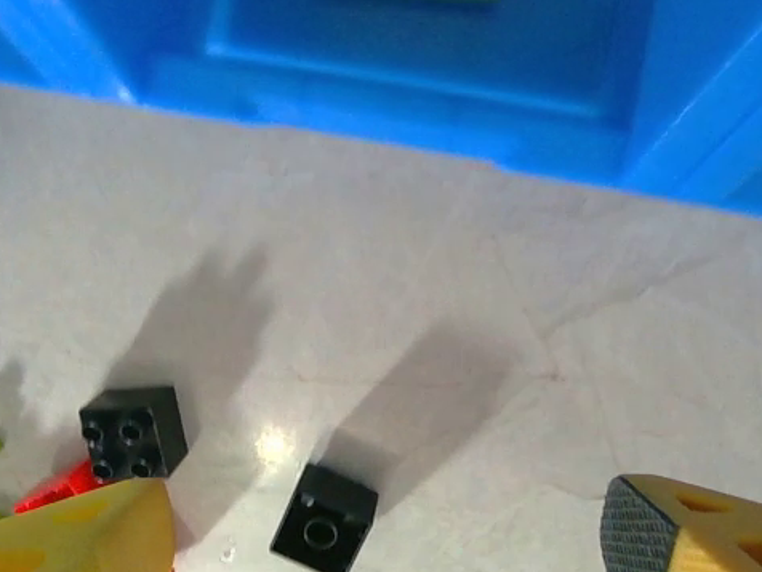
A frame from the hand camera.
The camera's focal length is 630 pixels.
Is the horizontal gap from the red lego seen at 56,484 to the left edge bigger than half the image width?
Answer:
no
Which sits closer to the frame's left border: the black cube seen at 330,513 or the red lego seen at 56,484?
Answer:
the red lego
